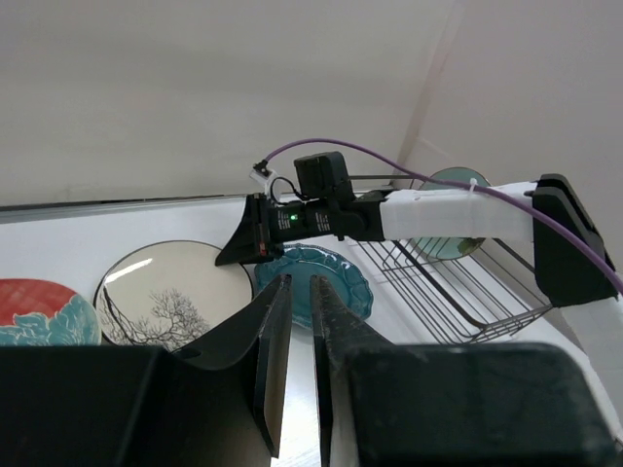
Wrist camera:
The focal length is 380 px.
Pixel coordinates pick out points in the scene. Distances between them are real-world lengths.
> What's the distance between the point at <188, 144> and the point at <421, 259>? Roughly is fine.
527 mm
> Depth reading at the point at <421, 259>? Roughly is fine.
815 mm
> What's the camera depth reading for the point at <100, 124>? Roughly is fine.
609 mm
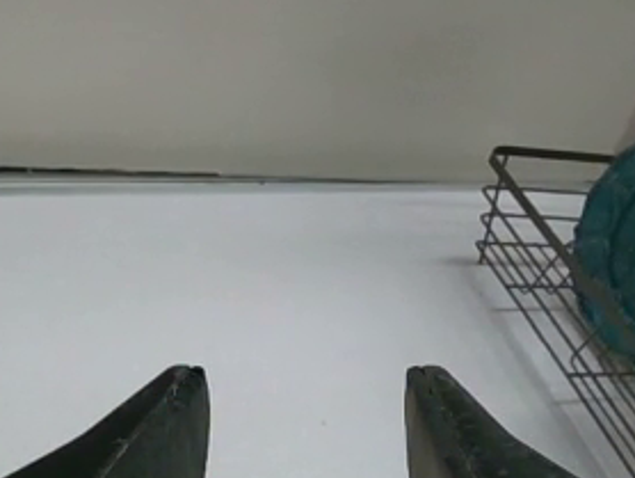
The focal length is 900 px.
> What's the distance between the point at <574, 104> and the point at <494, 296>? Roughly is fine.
312 mm
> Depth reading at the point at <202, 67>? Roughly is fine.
771 mm
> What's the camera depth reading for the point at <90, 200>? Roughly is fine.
739 mm
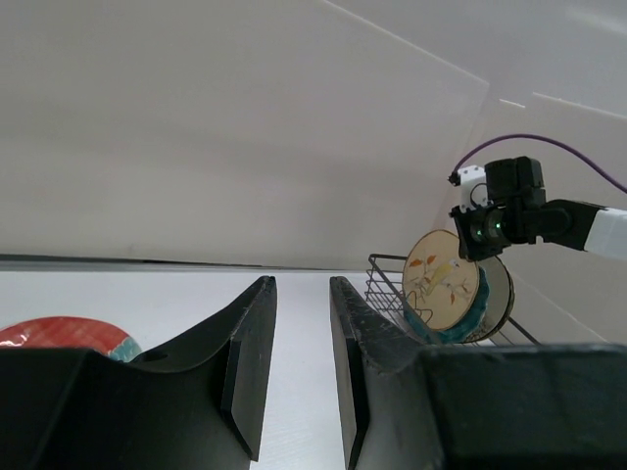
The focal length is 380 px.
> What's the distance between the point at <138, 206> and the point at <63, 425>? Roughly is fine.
755 mm
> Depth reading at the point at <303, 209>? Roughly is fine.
884 mm
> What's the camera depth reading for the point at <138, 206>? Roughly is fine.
714 mm
